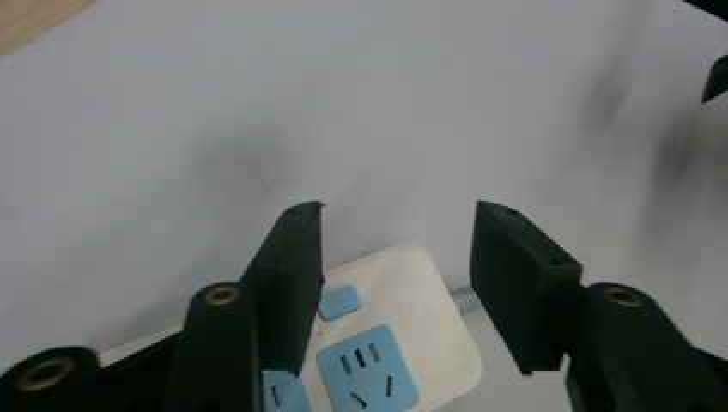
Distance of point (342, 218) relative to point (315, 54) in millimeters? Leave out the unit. 124
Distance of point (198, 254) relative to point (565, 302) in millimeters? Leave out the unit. 176
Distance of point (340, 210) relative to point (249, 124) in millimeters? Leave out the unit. 79
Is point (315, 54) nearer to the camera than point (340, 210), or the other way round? point (340, 210)
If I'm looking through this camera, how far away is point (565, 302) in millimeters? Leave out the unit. 71
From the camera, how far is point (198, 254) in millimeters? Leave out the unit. 194
